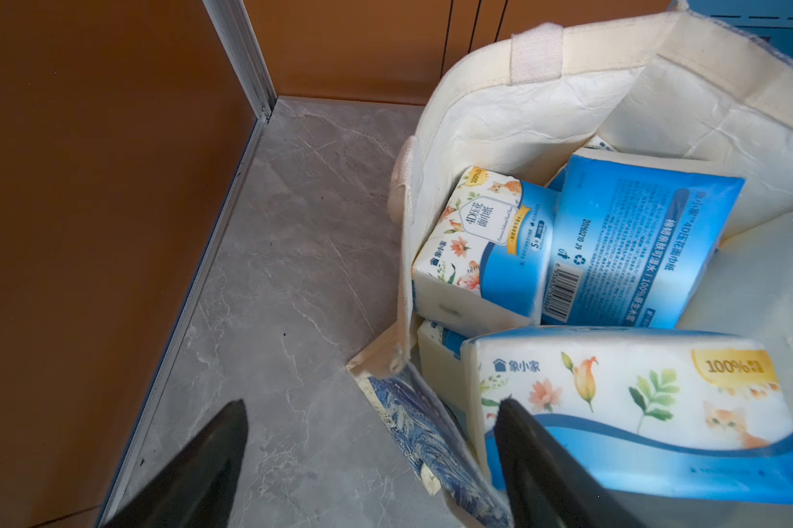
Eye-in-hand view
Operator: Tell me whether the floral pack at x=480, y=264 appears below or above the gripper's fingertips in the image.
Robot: Above.
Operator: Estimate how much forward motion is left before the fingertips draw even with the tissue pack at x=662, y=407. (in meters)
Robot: 0.037 m.
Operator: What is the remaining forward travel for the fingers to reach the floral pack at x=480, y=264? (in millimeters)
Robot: 139 mm.
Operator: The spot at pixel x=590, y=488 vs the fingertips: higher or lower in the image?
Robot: Lower.
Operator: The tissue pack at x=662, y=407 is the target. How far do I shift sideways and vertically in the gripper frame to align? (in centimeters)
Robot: Right: 13.3 cm, down: 4.6 cm.
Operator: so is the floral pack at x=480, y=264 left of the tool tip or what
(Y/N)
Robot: N.
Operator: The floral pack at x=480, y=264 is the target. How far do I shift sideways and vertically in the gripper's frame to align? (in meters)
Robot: Right: 0.077 m, down: 0.035 m.
